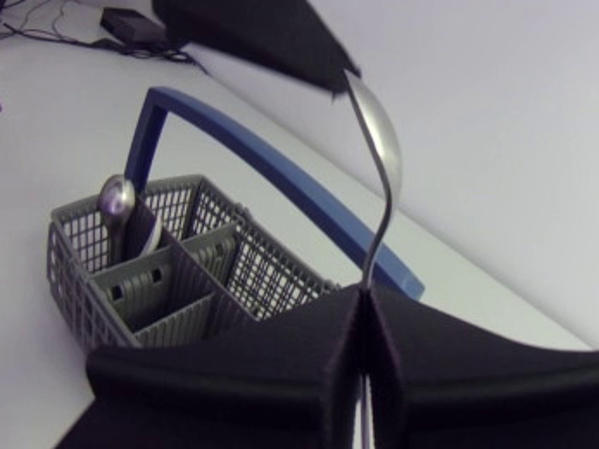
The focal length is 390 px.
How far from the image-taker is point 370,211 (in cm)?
67.1

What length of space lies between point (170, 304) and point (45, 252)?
0.169 meters

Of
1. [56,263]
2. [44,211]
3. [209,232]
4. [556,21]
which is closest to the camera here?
[56,263]

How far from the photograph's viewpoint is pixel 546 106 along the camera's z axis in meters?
0.520

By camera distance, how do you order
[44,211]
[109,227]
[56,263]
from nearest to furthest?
[56,263] < [109,227] < [44,211]

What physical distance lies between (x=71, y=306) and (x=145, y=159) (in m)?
0.120

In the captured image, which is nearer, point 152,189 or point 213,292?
point 213,292

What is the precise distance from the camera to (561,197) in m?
0.545

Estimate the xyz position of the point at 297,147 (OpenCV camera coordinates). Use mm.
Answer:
(-5, -152, 775)

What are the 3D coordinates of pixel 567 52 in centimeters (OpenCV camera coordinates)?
(41.5, -27.0, 47.0)

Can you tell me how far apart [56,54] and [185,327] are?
0.783 metres

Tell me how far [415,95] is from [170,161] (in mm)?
431

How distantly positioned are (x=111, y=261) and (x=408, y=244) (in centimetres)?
46.7

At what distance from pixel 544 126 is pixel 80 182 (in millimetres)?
691

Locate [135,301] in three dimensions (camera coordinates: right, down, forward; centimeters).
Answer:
(-12.2, 5.7, 26.9)

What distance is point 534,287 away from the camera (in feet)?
2.006

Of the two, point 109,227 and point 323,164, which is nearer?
point 109,227

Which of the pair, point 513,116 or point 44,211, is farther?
point 513,116

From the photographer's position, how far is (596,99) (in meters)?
0.464

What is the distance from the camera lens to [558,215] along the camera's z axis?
555 millimetres

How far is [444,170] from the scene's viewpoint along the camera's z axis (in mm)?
659

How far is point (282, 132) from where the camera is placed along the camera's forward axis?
2.637 feet

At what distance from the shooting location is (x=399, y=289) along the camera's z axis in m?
0.162
